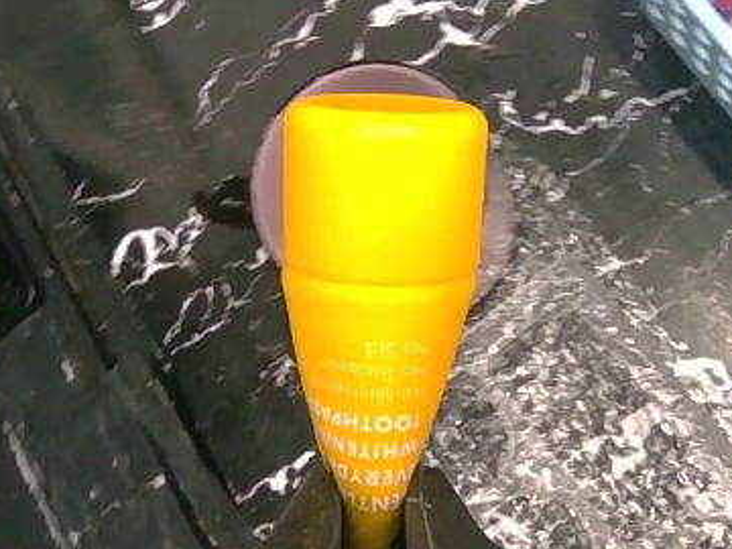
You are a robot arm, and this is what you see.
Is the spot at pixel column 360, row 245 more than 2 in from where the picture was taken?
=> yep
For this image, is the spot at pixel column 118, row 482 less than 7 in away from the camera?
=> nope
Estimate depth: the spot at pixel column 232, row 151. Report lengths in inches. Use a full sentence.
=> By my estimate, the spot at pixel column 232, row 151 is 17.3 in from the camera.
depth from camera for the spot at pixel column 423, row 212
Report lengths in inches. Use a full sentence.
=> The distance from the camera to the spot at pixel column 423, row 212 is 4.6 in.
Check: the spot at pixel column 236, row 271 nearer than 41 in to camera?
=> yep
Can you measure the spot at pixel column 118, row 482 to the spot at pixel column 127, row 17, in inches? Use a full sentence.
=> The direct distance between the spot at pixel column 118, row 482 and the spot at pixel column 127, row 17 works out to 12.4 in.
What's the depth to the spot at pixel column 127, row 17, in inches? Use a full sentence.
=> The camera depth at the spot at pixel column 127, row 17 is 6.6 in.
